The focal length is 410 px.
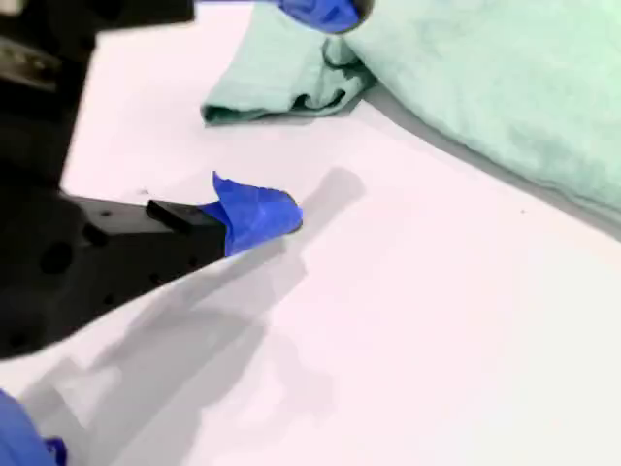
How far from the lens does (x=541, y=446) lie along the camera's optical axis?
10.5cm

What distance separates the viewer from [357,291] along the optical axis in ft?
0.461

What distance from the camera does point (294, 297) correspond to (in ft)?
0.476

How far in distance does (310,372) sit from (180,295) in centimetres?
6.2

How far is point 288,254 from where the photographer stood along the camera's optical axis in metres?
0.157

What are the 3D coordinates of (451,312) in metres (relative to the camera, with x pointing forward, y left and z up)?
(0.129, -0.037, -0.030)

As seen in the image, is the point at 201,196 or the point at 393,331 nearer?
the point at 393,331

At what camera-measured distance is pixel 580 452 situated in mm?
103

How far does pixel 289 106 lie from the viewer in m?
0.199

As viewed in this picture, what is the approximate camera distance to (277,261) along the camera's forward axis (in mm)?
156

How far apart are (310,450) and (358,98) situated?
0.524ft

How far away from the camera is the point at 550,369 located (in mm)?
114

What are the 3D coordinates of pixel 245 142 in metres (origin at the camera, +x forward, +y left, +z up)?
(0.201, 0.041, 0.044)

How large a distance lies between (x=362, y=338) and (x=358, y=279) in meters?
0.022

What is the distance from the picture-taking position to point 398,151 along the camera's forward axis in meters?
0.173

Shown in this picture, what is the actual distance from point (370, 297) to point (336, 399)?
0.115 ft

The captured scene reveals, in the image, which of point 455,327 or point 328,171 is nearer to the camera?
point 455,327

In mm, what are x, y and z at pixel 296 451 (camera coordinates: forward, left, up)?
(117, 10, -69)
